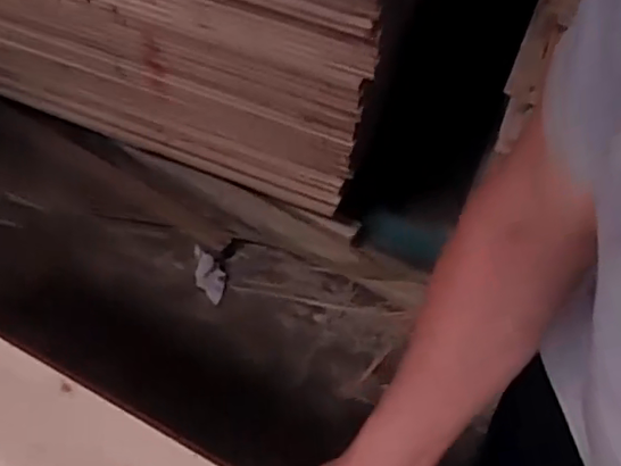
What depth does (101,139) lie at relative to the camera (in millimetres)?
1779

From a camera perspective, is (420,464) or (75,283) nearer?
(420,464)

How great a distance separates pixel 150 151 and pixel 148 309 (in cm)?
42.2

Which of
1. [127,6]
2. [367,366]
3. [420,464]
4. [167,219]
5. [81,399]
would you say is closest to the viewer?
[420,464]

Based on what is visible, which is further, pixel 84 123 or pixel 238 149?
pixel 84 123

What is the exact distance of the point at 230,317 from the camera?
1599 mm

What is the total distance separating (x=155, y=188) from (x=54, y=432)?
3.594 ft

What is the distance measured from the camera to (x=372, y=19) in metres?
1.110

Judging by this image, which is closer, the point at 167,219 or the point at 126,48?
the point at 126,48

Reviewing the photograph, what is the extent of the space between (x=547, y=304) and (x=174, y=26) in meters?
1.077

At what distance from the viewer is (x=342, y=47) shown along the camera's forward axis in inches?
45.98

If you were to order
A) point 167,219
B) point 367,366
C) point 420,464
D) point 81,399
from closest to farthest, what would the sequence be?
point 420,464, point 81,399, point 367,366, point 167,219

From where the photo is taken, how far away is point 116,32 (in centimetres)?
144.1

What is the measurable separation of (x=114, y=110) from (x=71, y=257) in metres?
0.392

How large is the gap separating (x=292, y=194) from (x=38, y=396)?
955 mm

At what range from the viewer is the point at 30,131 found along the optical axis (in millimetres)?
1800

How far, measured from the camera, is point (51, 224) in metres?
1.729

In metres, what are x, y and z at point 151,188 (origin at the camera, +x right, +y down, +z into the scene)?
(-0.424, -0.120, 1.758)

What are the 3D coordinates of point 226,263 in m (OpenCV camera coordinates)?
(-0.210, 0.075, 1.660)

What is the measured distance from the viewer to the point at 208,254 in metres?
1.664

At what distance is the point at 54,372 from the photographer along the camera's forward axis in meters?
0.764

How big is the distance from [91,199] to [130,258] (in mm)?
211

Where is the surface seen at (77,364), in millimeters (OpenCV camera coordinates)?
(-523, 296, 1476)
